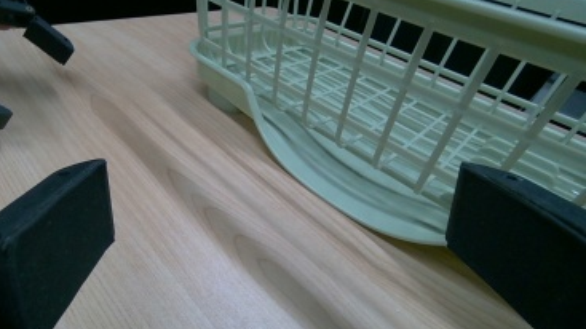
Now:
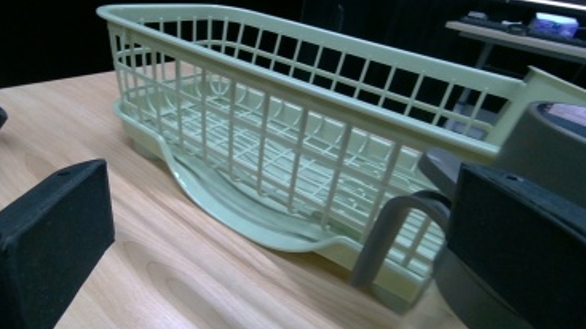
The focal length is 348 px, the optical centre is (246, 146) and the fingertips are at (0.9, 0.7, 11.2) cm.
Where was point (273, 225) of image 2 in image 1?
[383, 205]
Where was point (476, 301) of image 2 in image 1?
out of view
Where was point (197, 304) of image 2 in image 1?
[298, 295]
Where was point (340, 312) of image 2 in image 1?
[480, 328]
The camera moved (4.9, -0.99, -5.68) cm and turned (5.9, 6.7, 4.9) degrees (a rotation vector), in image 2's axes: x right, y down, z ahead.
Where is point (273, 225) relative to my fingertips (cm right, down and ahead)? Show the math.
Match in image 1: (383, 205)
Lens distortion: small
Without the rotation = (383, 205) rotated by (-5.9, -6.7, -4.9) degrees = (346, 229)
Disparity in x = 346 - 273 = 73 px
Pixels from centre = 346 - 246 = 100 px
Depth = (focal length * move right - pixels from centre * move ahead) / disparity = (348 * 4.9 - 100 * (-5.68)) / 73 = (1705.2 - (-568)) / 73 = 2273.2 / 73 = 31.1 cm
Right of the camera = (x - centre x) * depth / focal length = (273 - 246) * 31.1 / 348 = 2.4 cm
Down from the camera = (y - centre y) * depth / focal length = (225 - 146) * 31.1 / 348 = 7.1 cm
Offset = (right, down, depth) - fingertips = (2.4, 7.1, 31.1) - (0.9, 0.7, 11.2) = (1.5, 6.4, 19.9) cm
Is that point where the fingertips would close? no
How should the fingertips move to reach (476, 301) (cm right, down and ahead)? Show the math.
Match in image 1: out of view, so can't triangulate
Depth: about 11.6 cm
Right of the camera = (x - centre x) * depth / focal length = (476 - 246) * 11.6 / 348 = 7.7 cm
Down from the camera = (y - centre y) * depth / focal length = (301 - 146) * 11.6 / 348 = 5.2 cm
Offset = (right, down, depth) - fingertips = (7.7, 5.2, 11.6) - (0.9, 0.7, 11.2) = (6.8, 4.5, 0.4) cm
Is that point where the fingertips would close? no
